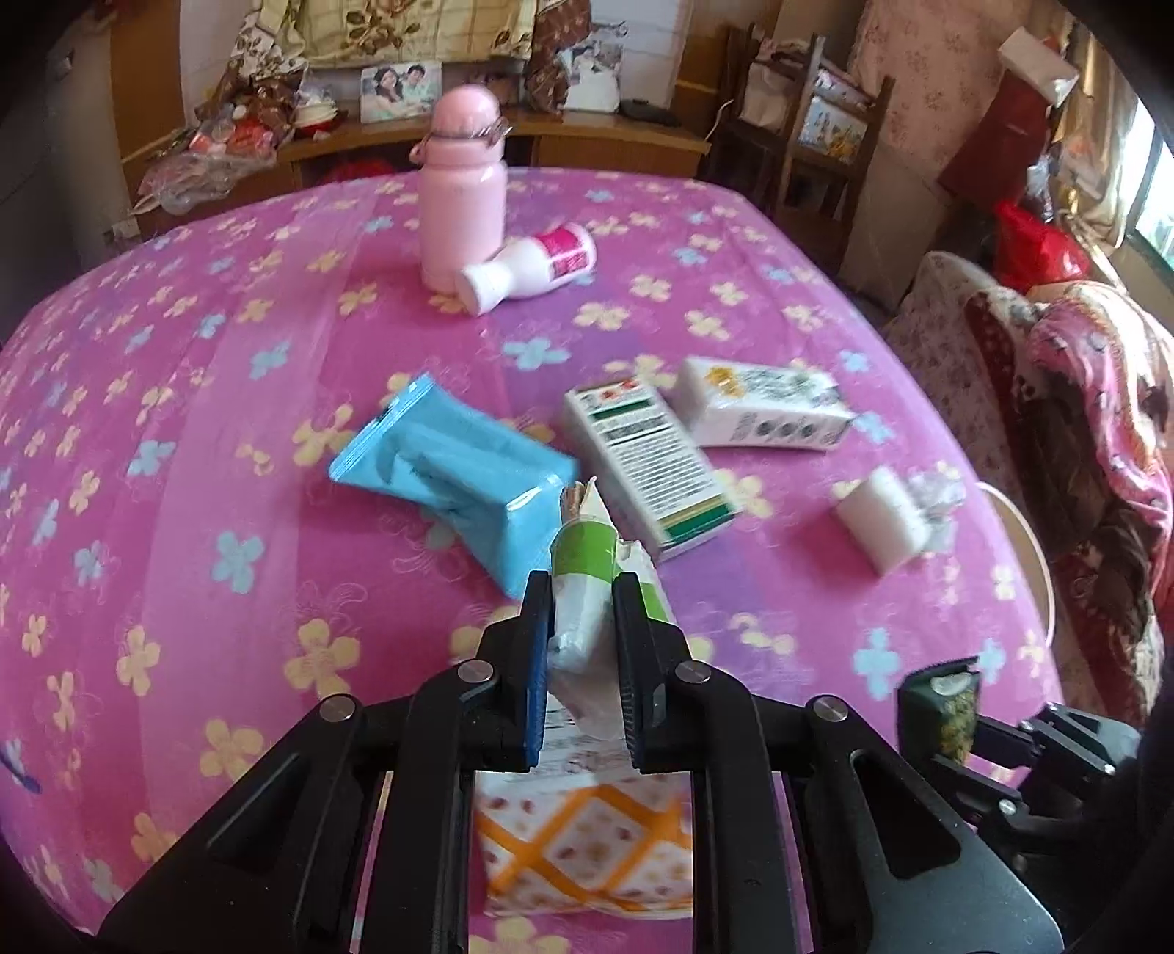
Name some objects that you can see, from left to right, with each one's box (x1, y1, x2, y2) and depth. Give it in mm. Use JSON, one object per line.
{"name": "blue tissue pack", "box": [329, 374, 577, 600], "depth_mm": 203}
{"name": "pink water bottle", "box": [410, 84, 510, 294], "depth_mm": 261}
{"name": "white plastic bottle", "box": [456, 223, 597, 316], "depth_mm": 310}
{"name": "white carton box", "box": [564, 377, 740, 559], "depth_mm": 222}
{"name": "white carton box", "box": [671, 357, 856, 451], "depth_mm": 243}
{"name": "wooden chair", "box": [706, 28, 895, 274], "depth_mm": 1181}
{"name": "white tissue roll", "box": [836, 466, 931, 575], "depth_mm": 222}

